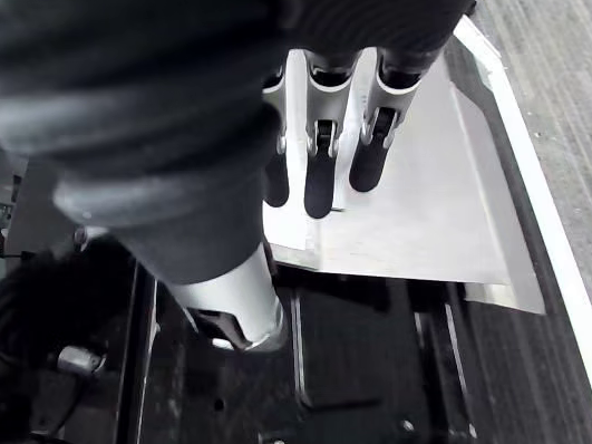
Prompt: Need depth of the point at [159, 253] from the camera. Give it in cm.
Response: Approx. 6.3 cm

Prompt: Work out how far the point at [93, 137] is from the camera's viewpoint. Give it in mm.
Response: Approx. 47 mm

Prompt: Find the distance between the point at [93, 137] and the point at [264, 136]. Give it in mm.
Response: Approx. 28 mm

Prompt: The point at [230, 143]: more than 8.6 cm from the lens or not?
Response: No

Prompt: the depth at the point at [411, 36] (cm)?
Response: Approx. 6.7 cm

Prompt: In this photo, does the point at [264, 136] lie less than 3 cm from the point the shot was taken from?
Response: No

